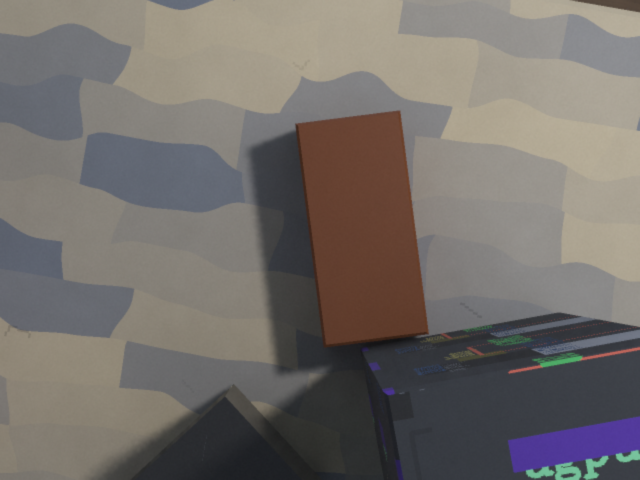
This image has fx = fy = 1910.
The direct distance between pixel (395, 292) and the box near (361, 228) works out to 2.1 centimeters.
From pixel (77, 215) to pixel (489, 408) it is 23.7 centimeters.
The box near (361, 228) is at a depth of 55.8 centimeters.
